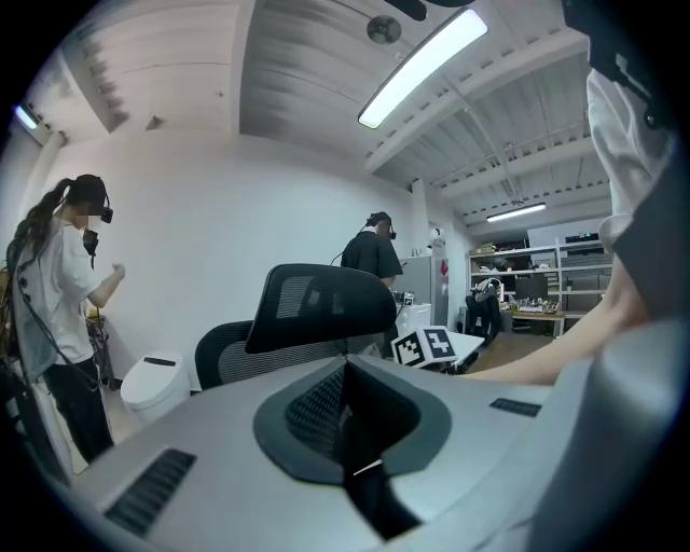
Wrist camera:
Compute the norm of the vector from the chair seen at x=314, y=318 to the spot at x=223, y=356. Give it in feet. No need to be exact.
Answer: Straight-line distance, the chair seen at x=314, y=318 to the spot at x=223, y=356: 1 ft.
What's the distance from my viewpoint to the spot at x=346, y=125 (feet)? No need to be exact.
Answer: In this image, the depth of the spot at x=346, y=125 is roughly 6 ft.
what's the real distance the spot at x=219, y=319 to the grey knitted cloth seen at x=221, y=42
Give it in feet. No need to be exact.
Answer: I don't see any grey knitted cloth in this image.
